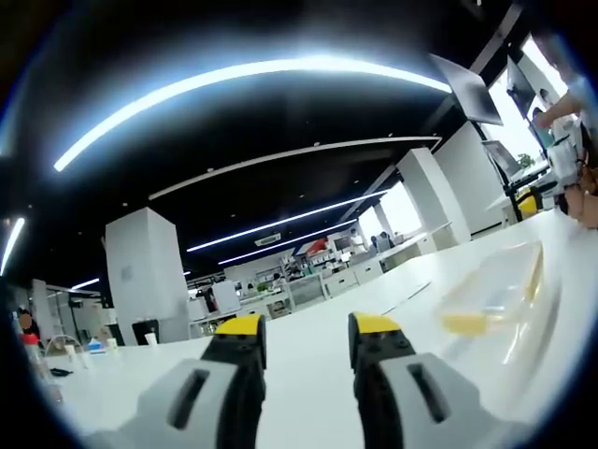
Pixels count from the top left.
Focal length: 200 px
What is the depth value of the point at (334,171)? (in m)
3.971 m
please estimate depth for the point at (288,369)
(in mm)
338 mm
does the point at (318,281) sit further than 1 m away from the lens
yes
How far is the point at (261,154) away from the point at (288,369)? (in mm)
2866 mm
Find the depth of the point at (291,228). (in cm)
521.2 cm
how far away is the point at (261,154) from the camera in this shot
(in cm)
279.7 cm
